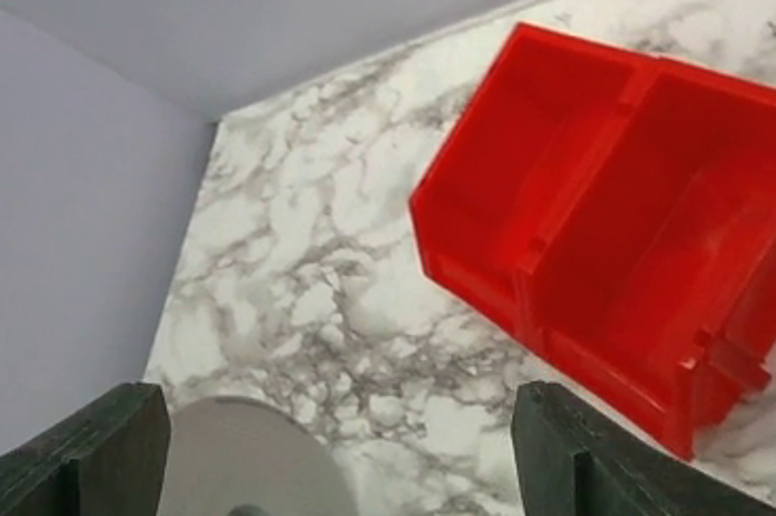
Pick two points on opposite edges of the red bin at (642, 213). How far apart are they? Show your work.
Real size ~ 18.3 cm
Edges: (540, 355), (729, 76)
Size in the image = sqrt((729 - 540)**2 + (355 - 76)**2) = 337 px
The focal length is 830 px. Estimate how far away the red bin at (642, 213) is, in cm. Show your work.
Distance from the camera = focal length * real size / size in the image = 830 * 18.3 / 337 = 45.1 cm
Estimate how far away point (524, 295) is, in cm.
47.9
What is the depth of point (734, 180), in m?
0.481
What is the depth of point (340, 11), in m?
0.761
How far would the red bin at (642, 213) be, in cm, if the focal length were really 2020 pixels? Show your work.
Distance from the camera = focal length * real size / size in the image = 2020 * 18.3 / 337 = 109.7 cm
